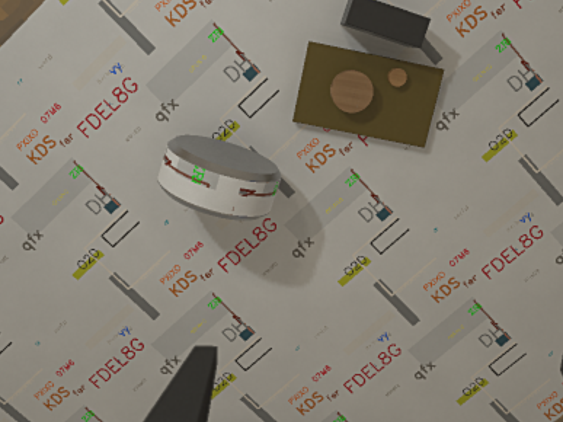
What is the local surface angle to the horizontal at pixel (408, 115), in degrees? 0
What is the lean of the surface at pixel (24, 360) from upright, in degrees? 90
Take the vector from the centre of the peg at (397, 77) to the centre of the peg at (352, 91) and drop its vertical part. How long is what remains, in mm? 36
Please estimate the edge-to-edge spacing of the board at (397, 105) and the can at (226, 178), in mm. 35
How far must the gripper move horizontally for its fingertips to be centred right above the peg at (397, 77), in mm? 69
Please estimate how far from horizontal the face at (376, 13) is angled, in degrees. 0
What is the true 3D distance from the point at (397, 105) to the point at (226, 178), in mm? 151
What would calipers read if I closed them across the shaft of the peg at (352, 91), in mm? 31
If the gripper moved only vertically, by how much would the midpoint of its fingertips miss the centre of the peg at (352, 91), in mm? 33
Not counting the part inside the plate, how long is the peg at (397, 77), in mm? 7
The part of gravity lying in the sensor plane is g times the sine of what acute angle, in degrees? 18
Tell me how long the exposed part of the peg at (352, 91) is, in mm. 13
